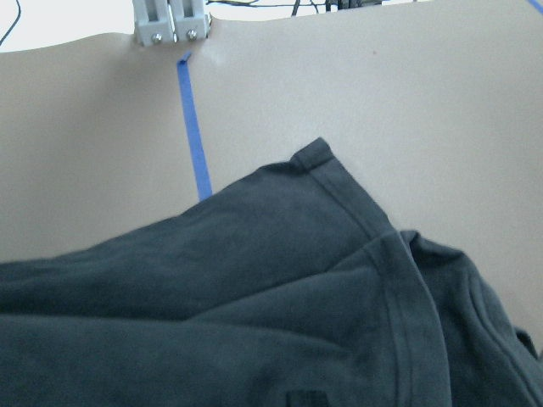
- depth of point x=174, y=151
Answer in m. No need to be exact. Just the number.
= 0.31
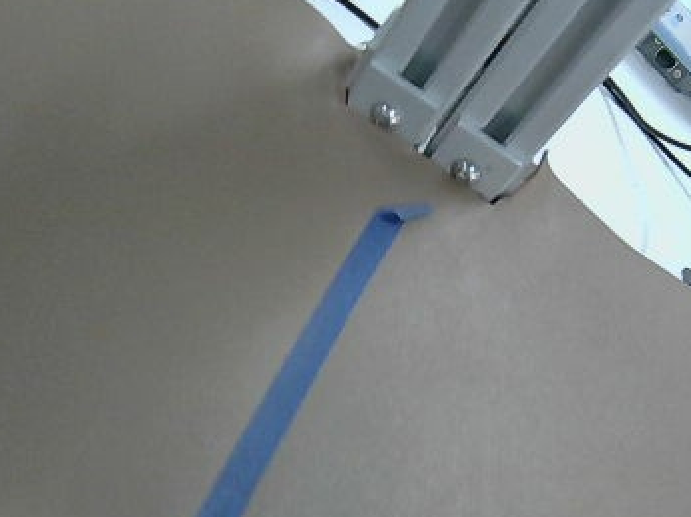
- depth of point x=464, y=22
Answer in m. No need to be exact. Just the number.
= 0.28
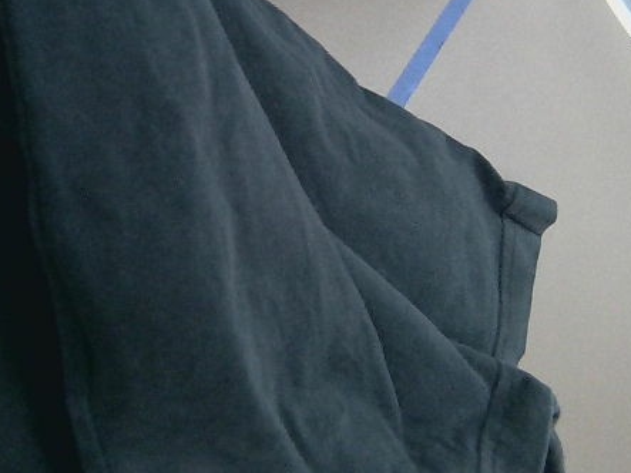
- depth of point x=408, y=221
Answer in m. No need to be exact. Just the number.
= 0.27
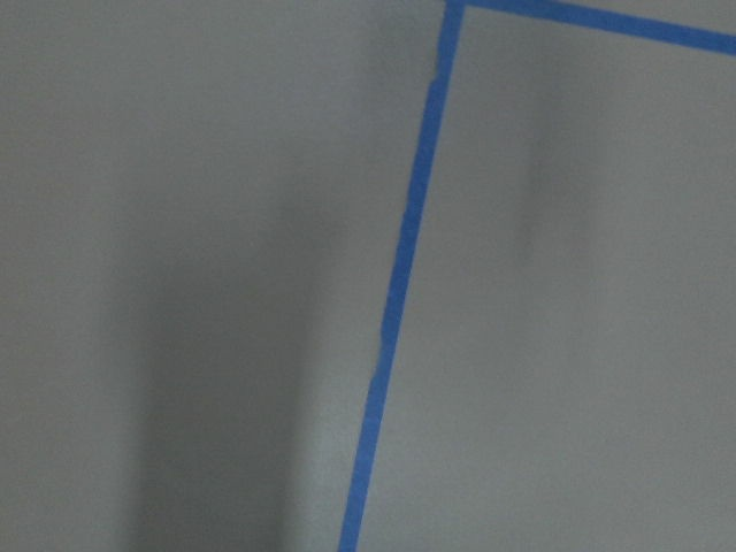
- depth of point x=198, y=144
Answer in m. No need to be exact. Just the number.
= 0.28
